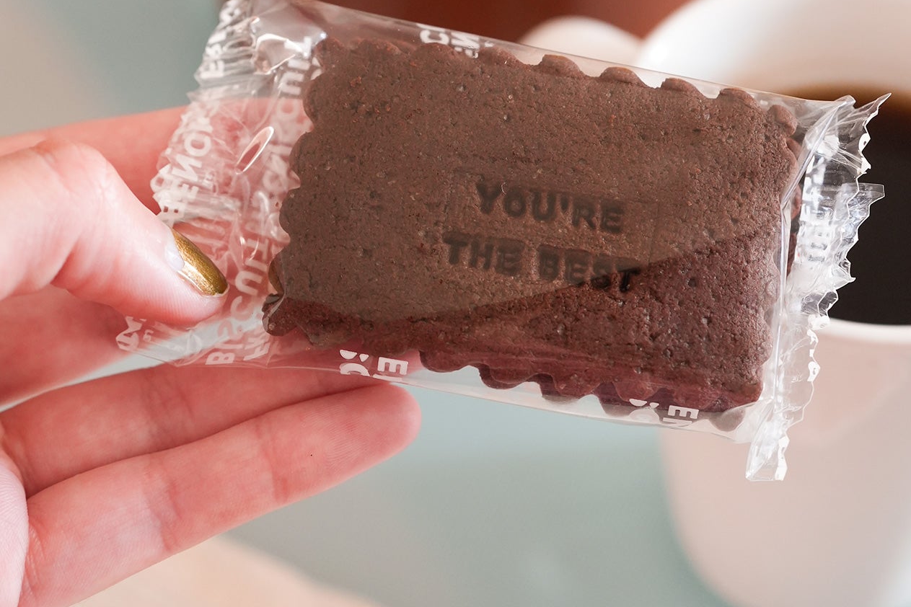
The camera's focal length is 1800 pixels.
### How about the clear plastic wrapper, does it exceed 90mm across? Reply YES or NO.
NO

### Determine the length of the clear plastic wrapper. In millimeters, please.
~88mm

### How far is the clear plastic wrapper from where the picture was taken (millimeters)?
~224mm

